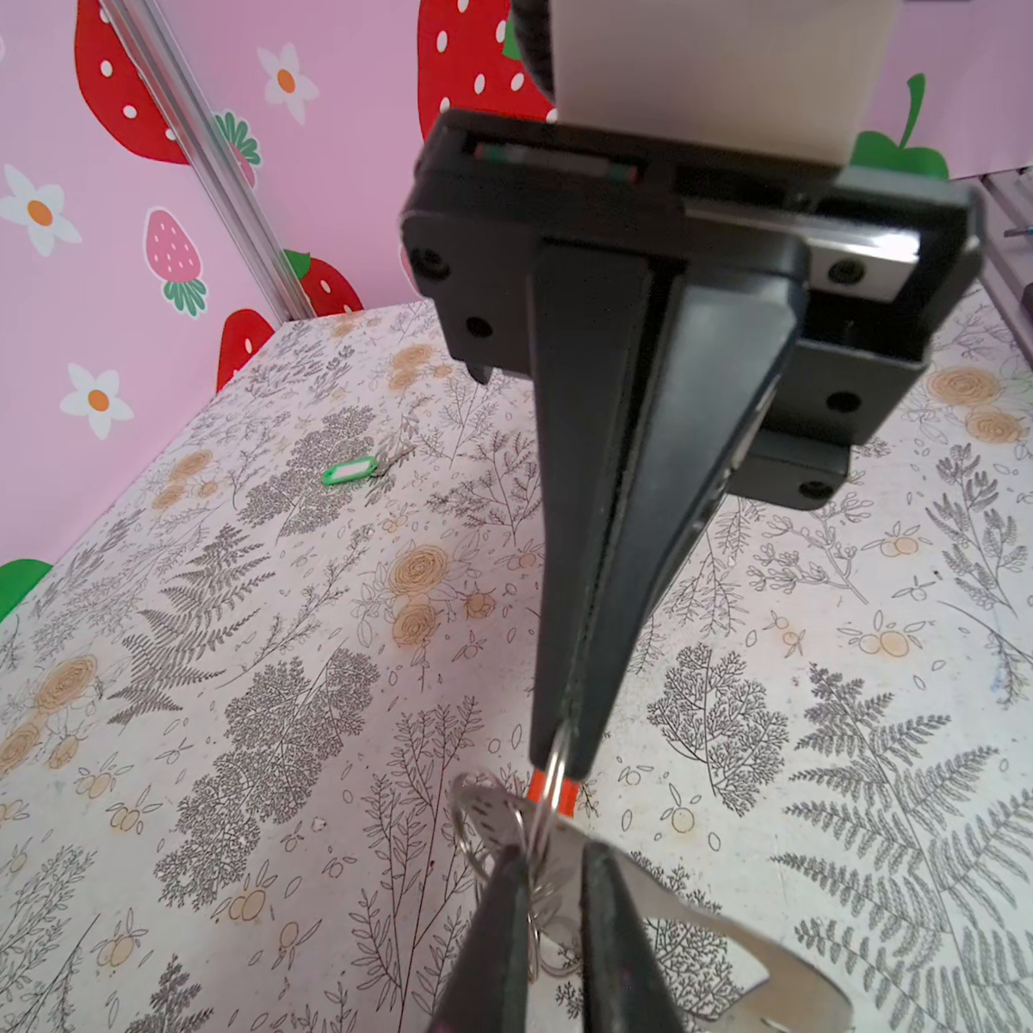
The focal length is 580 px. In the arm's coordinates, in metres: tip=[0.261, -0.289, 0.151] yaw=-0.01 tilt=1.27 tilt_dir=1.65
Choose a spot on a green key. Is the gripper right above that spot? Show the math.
Green key: pixel (349, 470)
Spot straight below the gripper: (675, 1026)
Gap right in the image ≈ -0.202 m
Gap up in the image ≈ 0.334 m
Image right, in the arm's axes = (cos(yaw), sin(yaw)) = (cos(-0.01), sin(-0.01)) = (1.000, -0.010)
Image up, in the arm's axes = (-sin(yaw), cos(yaw)) = (0.010, 1.000)
Move = gap right × image right + gap up × image up = -0.202 × (1.000, -0.010) + 0.334 × (0.010, 1.000) = (-0.199, 0.336) m
New position = tip + move = (0.261, -0.289) + (-0.199, 0.336) = (0.062, 0.047) m
Distance to move = √((-0.199)² + 0.336²) = 0.391 m
Lined up (within 0.02 m)? 0.391 ≥ 0.02, so no
